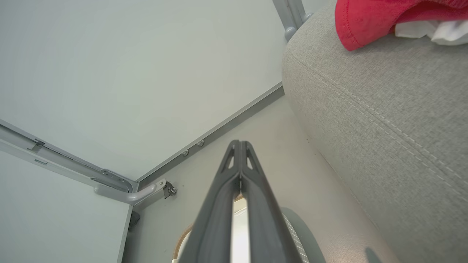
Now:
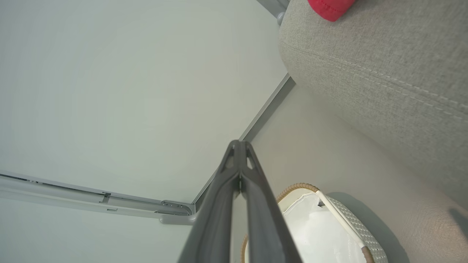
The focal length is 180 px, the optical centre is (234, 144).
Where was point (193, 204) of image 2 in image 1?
[137, 183]
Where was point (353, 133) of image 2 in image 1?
[315, 159]
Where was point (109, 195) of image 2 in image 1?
[42, 144]
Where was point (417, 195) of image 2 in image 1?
[352, 228]
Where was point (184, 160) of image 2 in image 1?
[144, 133]
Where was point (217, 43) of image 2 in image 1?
[222, 28]
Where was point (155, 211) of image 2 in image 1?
[92, 178]
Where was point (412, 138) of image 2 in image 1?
[382, 178]
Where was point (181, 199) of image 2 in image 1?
[125, 174]
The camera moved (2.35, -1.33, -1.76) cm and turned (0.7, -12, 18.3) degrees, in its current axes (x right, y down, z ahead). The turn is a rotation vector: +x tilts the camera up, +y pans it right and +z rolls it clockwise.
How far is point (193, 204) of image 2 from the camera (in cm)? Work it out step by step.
In image 1: (137, 183)
Lens distortion: small
Without the rotation = (137, 183) rotated by (-0.7, 12, -18.3) degrees = (196, 203)
Shift in x = 196 − 193 = 3 px, too small to triangulate
Estimated depth ≈ 109.9 cm
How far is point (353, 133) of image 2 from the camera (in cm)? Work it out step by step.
In image 1: (315, 159)
Lens distortion: small
Without the rotation = (315, 159) rotated by (-0.7, 12, -18.3) degrees = (366, 127)
Shift in x = 366 − 353 = 13 px
Pixels from centre = 366 − 234 = 132 px
Depth = (focal length × move right − pixels from centre × move ahead) / shift = (180 × 2.35 − 132 × (-1.76)) / 13 = (423 − (-232.32)) / 13 = 655.32 / 13 = 50.4 cm
